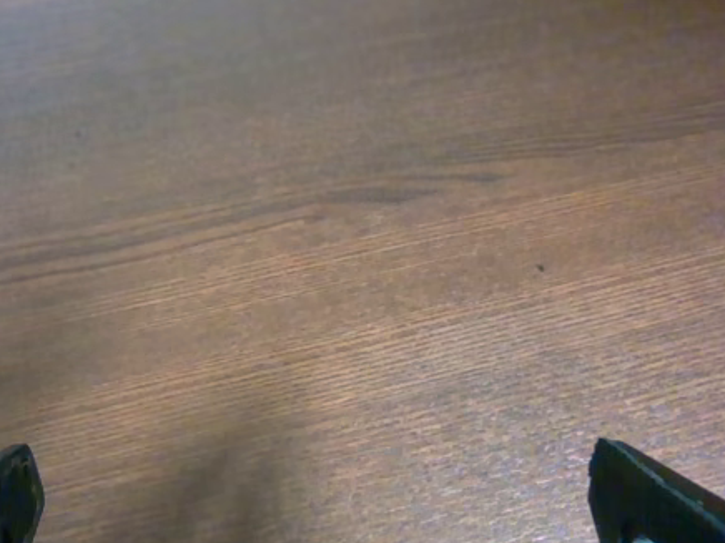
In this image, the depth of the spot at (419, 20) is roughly 38.1 cm.
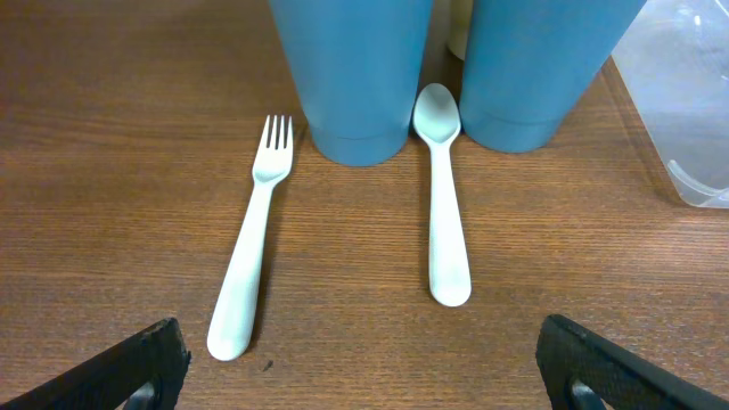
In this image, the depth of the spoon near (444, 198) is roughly 22.6 cm.
